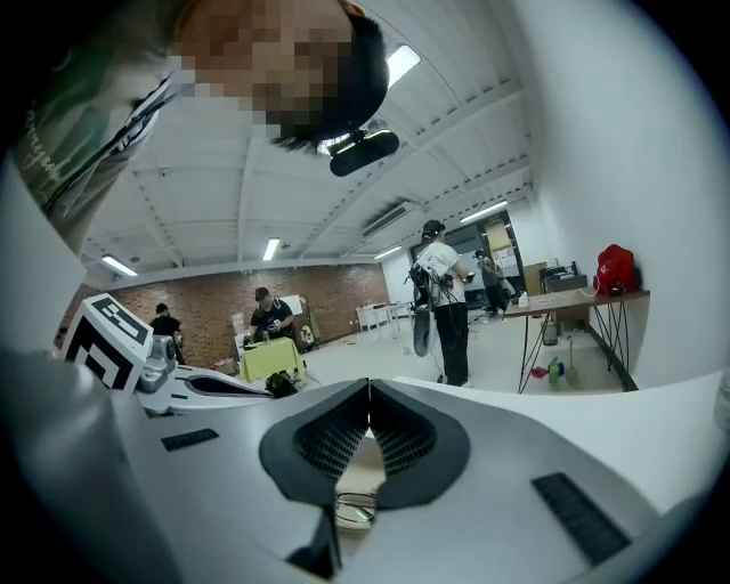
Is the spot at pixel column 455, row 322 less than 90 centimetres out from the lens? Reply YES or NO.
NO
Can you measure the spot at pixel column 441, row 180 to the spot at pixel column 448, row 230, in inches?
approximately 78.6 inches
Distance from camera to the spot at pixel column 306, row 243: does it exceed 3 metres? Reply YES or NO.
YES
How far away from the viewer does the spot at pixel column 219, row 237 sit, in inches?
approximately 108.9 inches
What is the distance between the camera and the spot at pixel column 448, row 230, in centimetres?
approximately 453.9 centimetres
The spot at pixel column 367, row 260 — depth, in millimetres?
approximately 5745 millimetres
